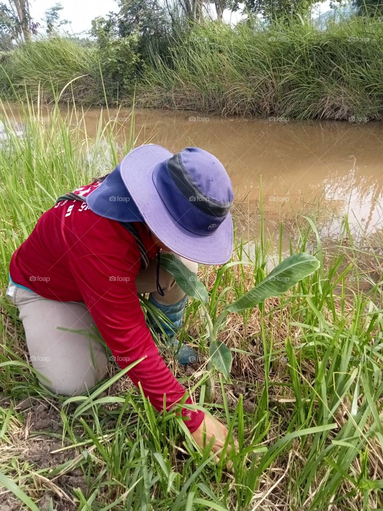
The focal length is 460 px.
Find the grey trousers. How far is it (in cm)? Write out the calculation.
Pixel: (77, 347)
Edge pixels: (31, 358), (196, 268)
Apparent size = √((196 − 31)² + (358 − 268)²) = 188 px
True size ≈ 59.5 cm
Depth = focal length × true size / apparent size = 460 × 59.5 / 188 = 145.6 cm
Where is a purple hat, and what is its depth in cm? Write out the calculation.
Pixel: (180, 200)
Edge pixels: (129, 152), (231, 249)
Apparent size = √((231 − 129)² + (249 − 152)²) = 141 px
True size ≈ 32.8 cm
Depth = focal length × true size / apparent size = 460 × 32.8 / 141 = 107.0 cm
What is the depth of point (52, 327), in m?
1.425
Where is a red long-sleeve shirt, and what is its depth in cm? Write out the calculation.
Pixel: (101, 286)
Edge pixels: (48, 210), (195, 429)
Apparent size = √((195 − 48)² + (429 − 210)²) = 264 px
True size ≈ 66.4 cm
Depth = focal length × true size / apparent size = 460 × 66.4 / 264 = 115.7 cm
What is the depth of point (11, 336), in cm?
154.5
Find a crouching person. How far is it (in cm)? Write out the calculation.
Pixel: (122, 267)
Edge pixels: (68, 395), (183, 149)
Apparent size = √((183 − 68)² + (395 − 149)²) = 272 px
True size ≈ 68.5 cm
Depth = focal length × true size / apparent size = 460 × 68.5 / 272 = 115.8 cm
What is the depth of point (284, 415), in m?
1.292
